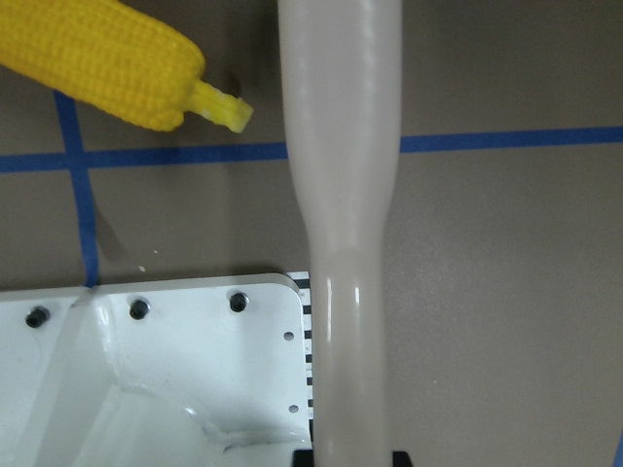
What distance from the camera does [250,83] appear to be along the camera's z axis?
251mm

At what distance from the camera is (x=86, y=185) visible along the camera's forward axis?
0.26 meters

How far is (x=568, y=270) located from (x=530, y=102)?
12.2 cm

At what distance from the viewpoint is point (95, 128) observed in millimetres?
253

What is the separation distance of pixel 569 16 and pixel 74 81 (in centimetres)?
26.2

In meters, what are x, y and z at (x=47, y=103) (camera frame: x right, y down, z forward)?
(-0.145, -0.070, 0.246)

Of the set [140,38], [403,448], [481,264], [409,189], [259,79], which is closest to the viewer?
[140,38]

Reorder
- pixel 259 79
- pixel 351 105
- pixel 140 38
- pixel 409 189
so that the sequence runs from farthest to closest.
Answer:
1. pixel 409 189
2. pixel 259 79
3. pixel 140 38
4. pixel 351 105

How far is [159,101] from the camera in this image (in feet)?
0.68

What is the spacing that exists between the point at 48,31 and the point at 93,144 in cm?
7.4

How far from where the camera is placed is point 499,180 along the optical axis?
283 millimetres

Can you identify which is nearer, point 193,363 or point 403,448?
point 193,363

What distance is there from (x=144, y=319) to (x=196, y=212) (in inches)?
2.96

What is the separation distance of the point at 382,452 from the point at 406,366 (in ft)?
0.70

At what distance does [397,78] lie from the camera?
0.12 meters

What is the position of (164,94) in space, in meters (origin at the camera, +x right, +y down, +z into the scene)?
(-0.068, -0.063, 0.207)

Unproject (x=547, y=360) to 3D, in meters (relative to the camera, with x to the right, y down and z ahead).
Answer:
(0.175, 0.096, 0.336)

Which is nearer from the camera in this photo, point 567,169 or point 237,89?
point 237,89

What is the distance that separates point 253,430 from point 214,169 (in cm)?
18.5

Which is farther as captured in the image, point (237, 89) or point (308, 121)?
point (237, 89)

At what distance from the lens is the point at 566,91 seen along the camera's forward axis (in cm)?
26.7

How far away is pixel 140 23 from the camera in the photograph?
0.656 feet

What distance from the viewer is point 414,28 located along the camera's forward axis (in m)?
0.25
